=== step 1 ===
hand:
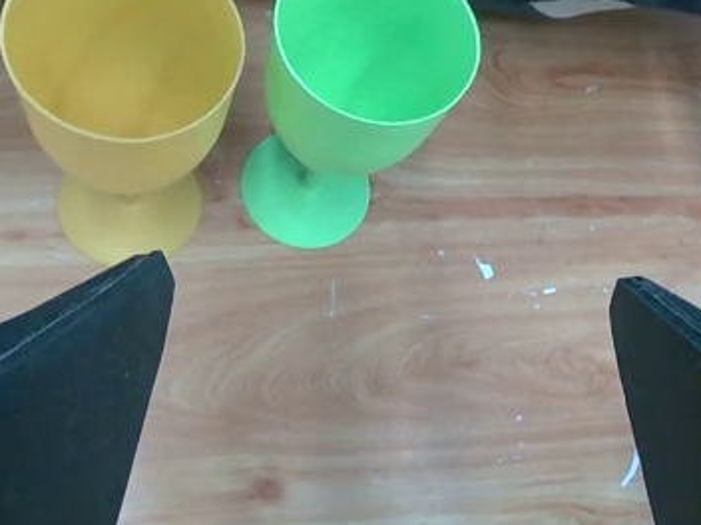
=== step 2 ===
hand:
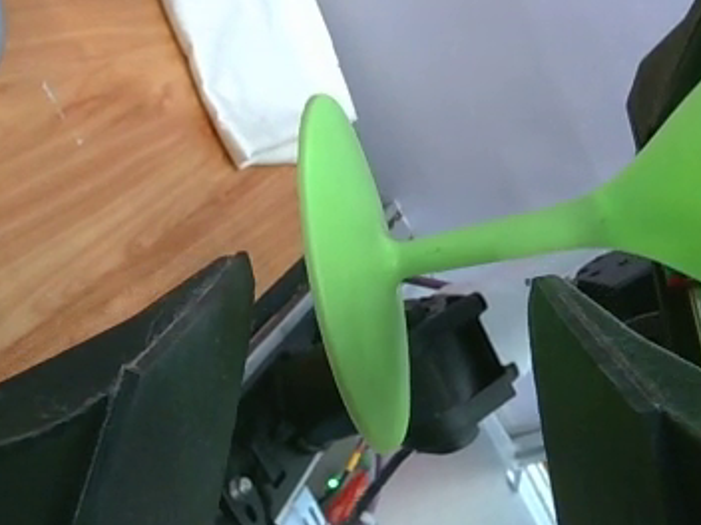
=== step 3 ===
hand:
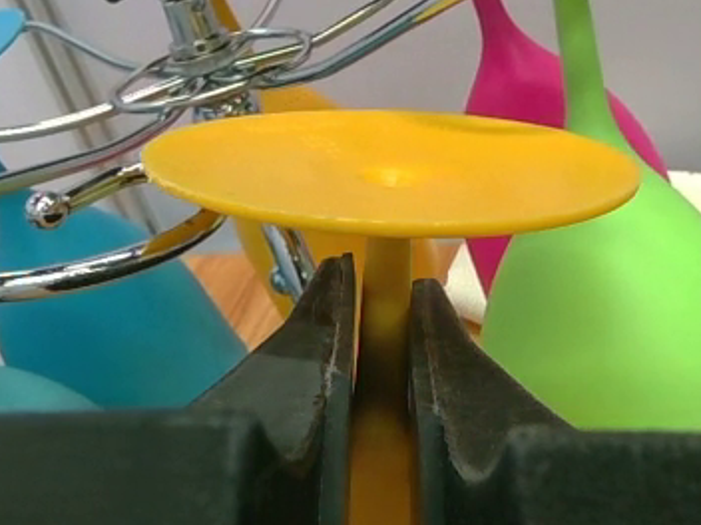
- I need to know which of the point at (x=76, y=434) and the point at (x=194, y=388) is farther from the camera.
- In this photo, of the point at (x=76, y=434) and the point at (x=194, y=388), the more distant one is the point at (x=194, y=388).
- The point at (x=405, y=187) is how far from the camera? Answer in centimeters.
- Measured from the camera, the point at (x=405, y=187) is 11.3 centimetres away.
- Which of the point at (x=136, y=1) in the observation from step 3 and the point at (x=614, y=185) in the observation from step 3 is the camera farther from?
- Between the point at (x=136, y=1) in the observation from step 3 and the point at (x=614, y=185) in the observation from step 3, the object deeper in the scene is the point at (x=136, y=1) in the observation from step 3.
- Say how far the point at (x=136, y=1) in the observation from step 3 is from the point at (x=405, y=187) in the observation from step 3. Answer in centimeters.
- The point at (x=136, y=1) in the observation from step 3 and the point at (x=405, y=187) in the observation from step 3 sit about 69.3 centimetres from each other.
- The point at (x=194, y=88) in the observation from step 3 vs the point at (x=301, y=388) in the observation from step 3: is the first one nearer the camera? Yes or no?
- no
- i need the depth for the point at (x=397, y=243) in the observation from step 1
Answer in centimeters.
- Along the camera's viewing axis, the point at (x=397, y=243) in the observation from step 1 is 45.5 centimetres out.
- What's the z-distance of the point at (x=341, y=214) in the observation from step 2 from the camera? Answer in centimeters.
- Judging by eye, the point at (x=341, y=214) in the observation from step 2 is 14.8 centimetres from the camera.
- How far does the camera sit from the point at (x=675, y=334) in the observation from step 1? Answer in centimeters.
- In camera coordinates, the point at (x=675, y=334) in the observation from step 1 has a depth of 11.5 centimetres.
